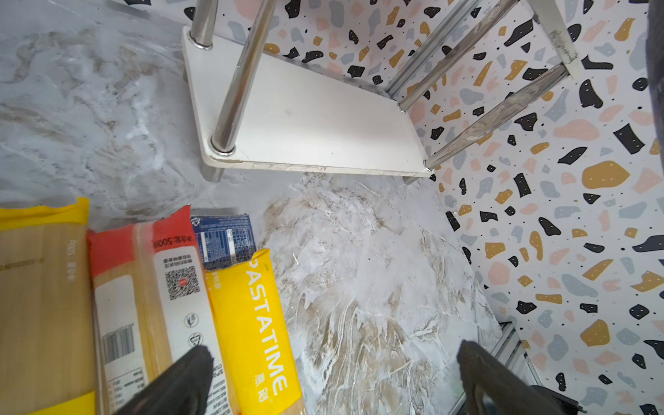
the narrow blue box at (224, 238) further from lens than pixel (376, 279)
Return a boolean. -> false
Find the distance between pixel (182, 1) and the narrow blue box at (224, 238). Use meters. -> 0.406 meters
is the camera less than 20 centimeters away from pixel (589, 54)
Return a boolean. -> false
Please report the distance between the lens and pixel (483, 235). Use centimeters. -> 67.5 centimeters
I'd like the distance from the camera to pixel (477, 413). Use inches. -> 3.1 inches
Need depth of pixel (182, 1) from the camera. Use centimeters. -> 43.7 centimeters
